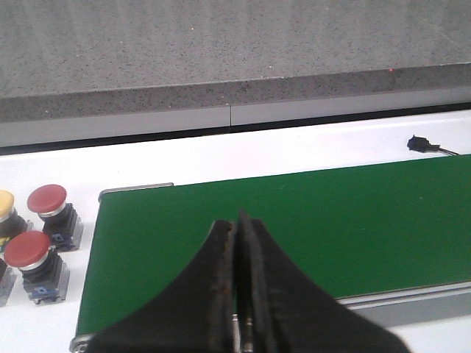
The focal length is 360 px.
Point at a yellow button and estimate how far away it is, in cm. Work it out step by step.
Location: (7, 198)
Edges: (6, 191), (6, 214)
Size in pixels = 214 - 191 = 23 px
True size: about 2.5 cm
Depth = focal length * true size / size in pixels = 360 * 2.5 / 23 = 39.1 cm
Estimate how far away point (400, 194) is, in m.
0.39
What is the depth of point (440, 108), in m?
0.61
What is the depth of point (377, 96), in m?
0.58
